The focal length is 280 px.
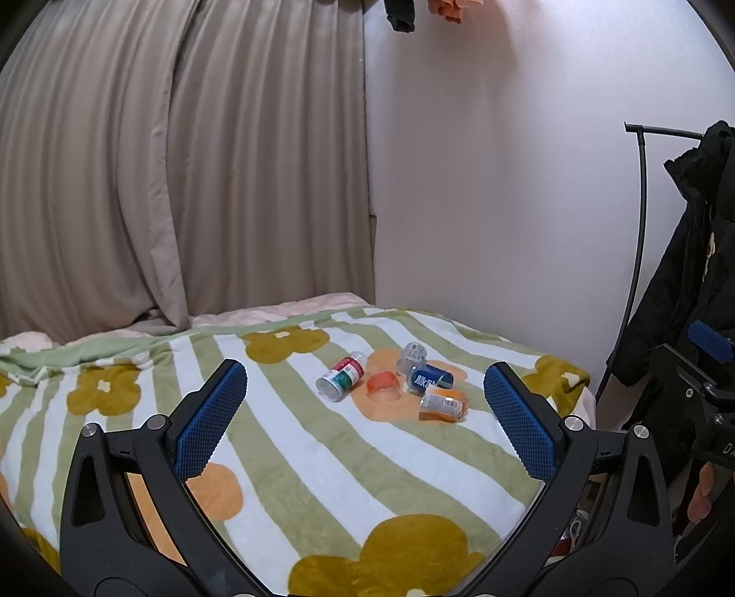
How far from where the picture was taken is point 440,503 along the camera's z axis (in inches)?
11.96

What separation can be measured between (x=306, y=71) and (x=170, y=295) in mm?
1150

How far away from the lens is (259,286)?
3.917ft

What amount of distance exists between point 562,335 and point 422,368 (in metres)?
0.525

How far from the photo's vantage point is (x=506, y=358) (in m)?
0.671

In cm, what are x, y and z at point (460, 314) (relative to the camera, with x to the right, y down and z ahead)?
(36.3, 10.7, 105.7)

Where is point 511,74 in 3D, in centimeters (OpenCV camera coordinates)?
(49.6, -73.1, 67.2)

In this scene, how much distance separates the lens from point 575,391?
0.483 metres

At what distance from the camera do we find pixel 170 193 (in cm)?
85.8

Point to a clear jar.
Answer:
(412, 356)

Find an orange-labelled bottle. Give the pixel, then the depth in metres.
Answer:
(443, 403), 0.468 metres

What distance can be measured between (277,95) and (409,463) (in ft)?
4.579

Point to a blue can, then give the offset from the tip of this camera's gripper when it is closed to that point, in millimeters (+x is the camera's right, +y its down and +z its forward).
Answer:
(430, 379), offset (127, 153, 412)

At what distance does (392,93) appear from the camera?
1102 mm

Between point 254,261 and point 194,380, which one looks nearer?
point 194,380

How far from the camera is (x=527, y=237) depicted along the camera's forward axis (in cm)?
79.5

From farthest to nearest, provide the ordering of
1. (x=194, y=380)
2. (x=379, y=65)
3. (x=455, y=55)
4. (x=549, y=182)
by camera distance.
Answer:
(x=379, y=65) > (x=455, y=55) > (x=549, y=182) > (x=194, y=380)

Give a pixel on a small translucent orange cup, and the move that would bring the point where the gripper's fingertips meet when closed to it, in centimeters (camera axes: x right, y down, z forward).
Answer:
(382, 381), offset (3.4, 17.7, 47.6)

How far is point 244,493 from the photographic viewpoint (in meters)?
0.311

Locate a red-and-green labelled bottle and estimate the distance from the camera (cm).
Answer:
(342,375), 58.0 cm

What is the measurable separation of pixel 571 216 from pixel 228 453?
3.357 feet

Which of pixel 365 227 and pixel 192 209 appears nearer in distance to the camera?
pixel 192 209
